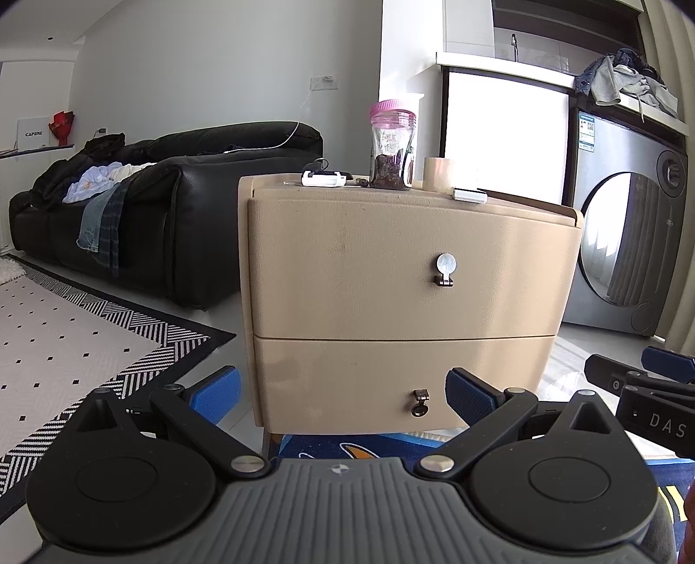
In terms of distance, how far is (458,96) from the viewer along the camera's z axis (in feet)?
3.044

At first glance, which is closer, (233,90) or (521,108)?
(521,108)

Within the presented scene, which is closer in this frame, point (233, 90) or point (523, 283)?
point (523, 283)

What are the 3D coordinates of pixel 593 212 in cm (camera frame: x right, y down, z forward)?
(86.3, -27.0, 84.7)

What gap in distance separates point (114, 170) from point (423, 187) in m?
1.657

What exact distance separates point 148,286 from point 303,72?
4.891 feet

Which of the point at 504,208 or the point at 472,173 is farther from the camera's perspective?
the point at 472,173

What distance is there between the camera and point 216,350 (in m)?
0.807

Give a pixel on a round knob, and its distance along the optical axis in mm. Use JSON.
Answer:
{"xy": [445, 269], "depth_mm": 330}

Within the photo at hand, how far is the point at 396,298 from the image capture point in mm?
346

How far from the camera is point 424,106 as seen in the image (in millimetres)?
1077

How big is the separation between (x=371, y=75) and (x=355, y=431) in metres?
1.756

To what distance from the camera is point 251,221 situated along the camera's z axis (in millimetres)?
315

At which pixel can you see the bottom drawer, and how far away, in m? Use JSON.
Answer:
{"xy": [391, 382], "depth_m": 0.386}

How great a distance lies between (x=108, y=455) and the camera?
51mm

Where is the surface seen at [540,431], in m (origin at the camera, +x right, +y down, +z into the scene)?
(0.064, 0.045, 0.083)

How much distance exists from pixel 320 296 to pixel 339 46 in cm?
181.5

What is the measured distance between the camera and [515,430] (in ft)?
0.245

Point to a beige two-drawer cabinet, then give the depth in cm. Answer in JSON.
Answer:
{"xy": [408, 300], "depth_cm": 34.7}

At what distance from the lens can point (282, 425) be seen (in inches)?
15.98

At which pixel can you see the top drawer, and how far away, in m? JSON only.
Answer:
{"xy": [413, 265], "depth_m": 0.334}
